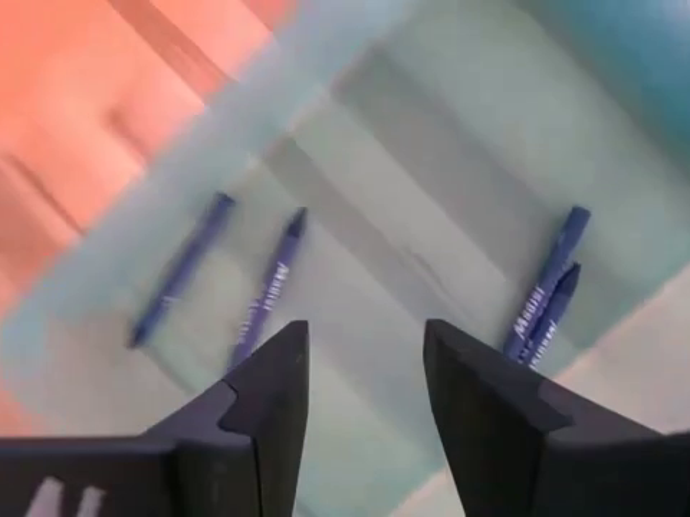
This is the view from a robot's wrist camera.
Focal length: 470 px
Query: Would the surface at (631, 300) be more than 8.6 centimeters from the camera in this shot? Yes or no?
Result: yes
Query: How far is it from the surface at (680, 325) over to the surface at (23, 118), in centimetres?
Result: 32.4
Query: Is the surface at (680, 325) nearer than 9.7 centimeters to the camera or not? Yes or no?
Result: no
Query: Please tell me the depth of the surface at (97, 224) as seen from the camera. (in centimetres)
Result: 22.4
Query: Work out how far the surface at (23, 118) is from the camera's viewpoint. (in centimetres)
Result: 22.0
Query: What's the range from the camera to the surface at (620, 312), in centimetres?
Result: 21.3
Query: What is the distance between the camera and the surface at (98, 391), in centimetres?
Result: 23.3
